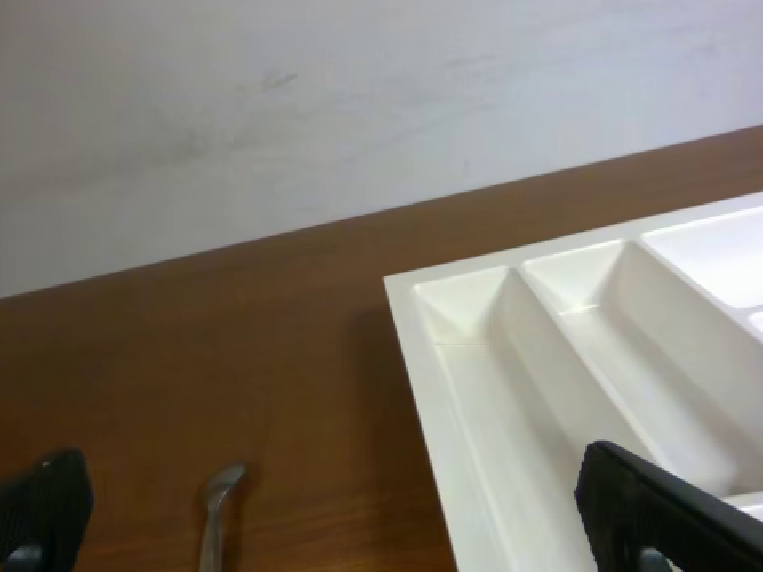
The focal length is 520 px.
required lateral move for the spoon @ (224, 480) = left
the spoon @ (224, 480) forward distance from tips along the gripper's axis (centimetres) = 16.2
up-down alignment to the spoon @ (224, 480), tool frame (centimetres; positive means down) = 17.2
